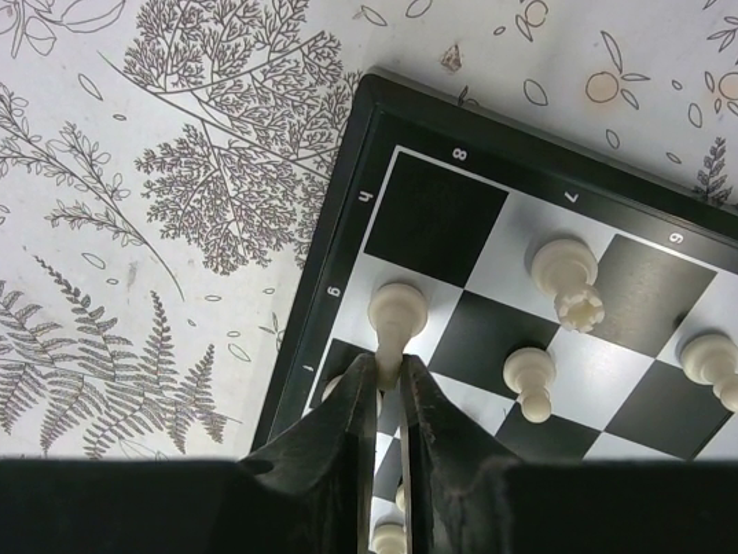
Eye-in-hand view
the spot at pixel (641, 312) distance to camera: 15 cm
depth reading for the spot at pixel (624, 110): 15 cm
nearer to lens (the spot at pixel (47, 329) / the spot at pixel (674, 373)): The spot at pixel (674, 373)
nearer to lens (the spot at pixel (18, 452) / the spot at pixel (704, 246)): The spot at pixel (704, 246)
the spot at pixel (125, 444)–the spot at pixel (674, 373) distance: 22 cm
camera range to the spot at pixel (125, 444): 23 cm
